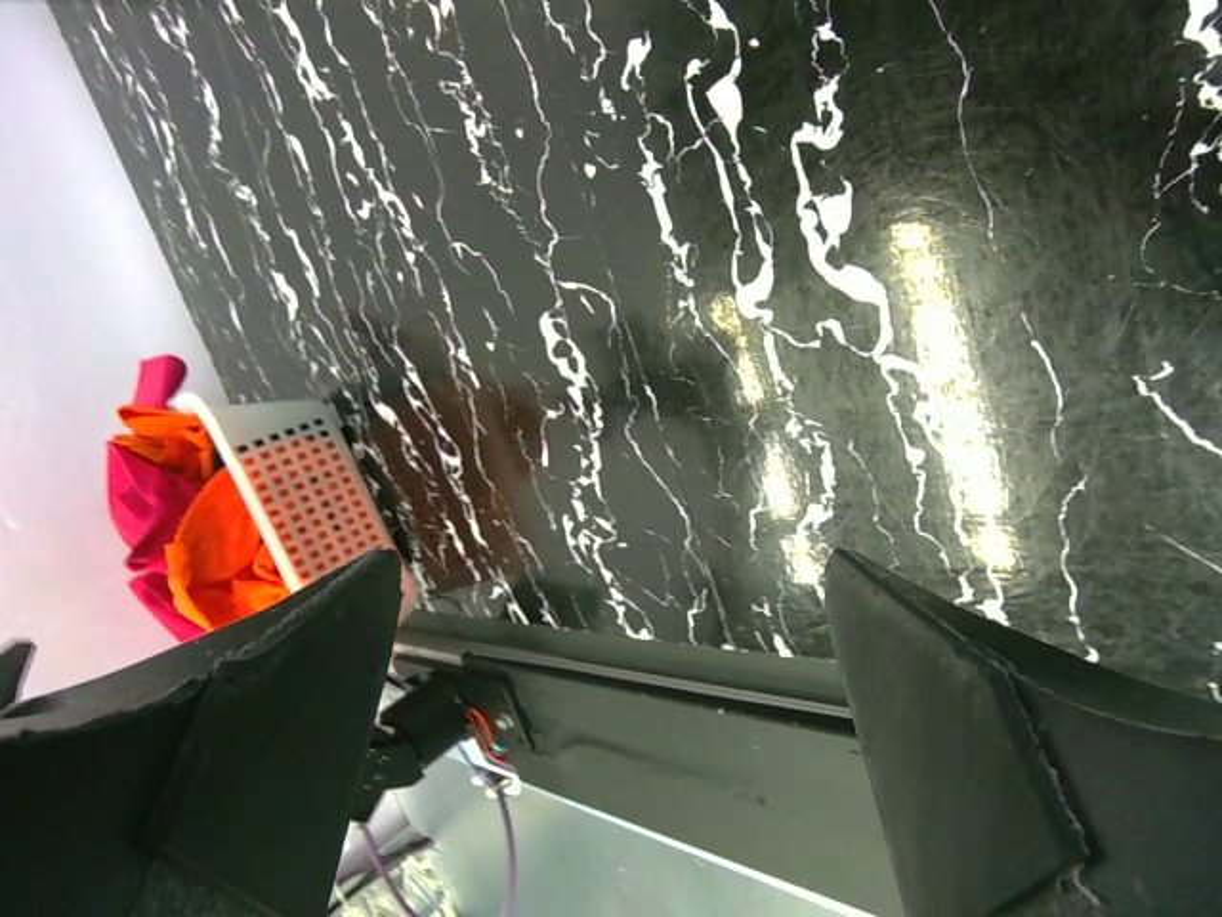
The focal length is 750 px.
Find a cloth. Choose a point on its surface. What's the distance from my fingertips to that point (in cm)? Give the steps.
Where the fingertips would meet: at (609, 564), depth ≈ 14.9 cm
Cloth: at (222, 568), depth ≈ 53.3 cm
Forward = object depth − fingertip depth = 53.3 − 14.9 = 38.4 cm
Right of the fingertips ≈ -28.3 cm
Down from the fingertips ≈ 5.4 cm
Distance = √(forward² + right² + down²) = √(38.4² + (-28.3)² + 5.4²) = 48.0 cm
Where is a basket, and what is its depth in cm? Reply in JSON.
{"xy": [287, 453], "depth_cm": 57.4}
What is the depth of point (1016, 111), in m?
0.23
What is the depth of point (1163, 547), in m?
0.24
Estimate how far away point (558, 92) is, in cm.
34.1
